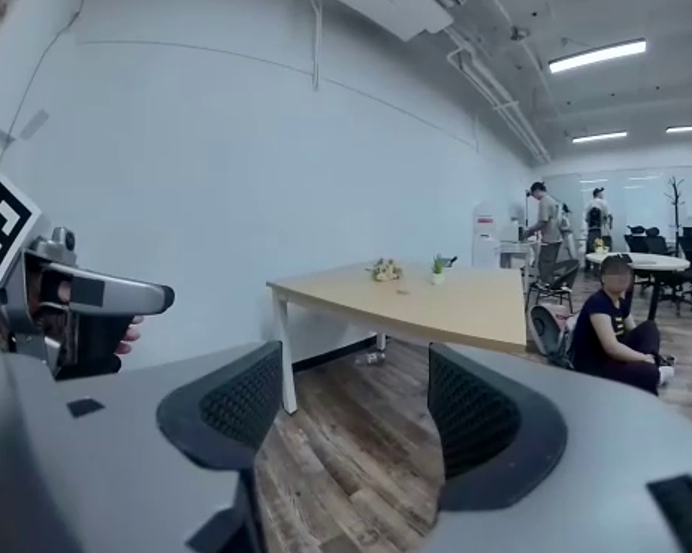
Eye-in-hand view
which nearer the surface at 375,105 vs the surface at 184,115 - The surface at 184,115
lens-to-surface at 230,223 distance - 1.18 metres
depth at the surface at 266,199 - 1.27 metres
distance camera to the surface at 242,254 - 1.25 metres
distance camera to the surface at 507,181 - 3.60 metres
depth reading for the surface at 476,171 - 2.78 metres
